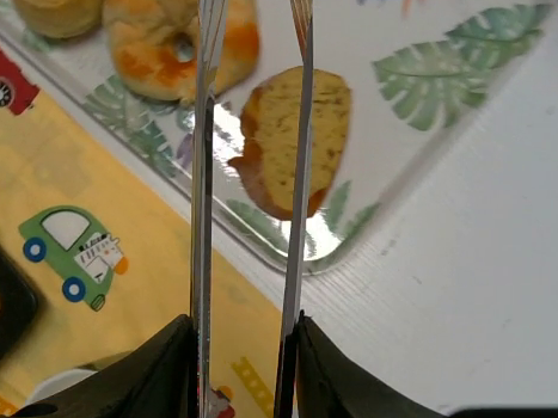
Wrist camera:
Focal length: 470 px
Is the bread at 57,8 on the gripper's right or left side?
left

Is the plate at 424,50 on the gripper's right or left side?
right

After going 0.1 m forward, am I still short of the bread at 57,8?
yes

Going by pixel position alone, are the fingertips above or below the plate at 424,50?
below

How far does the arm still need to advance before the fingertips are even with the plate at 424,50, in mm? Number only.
270

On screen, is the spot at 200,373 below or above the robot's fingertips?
below

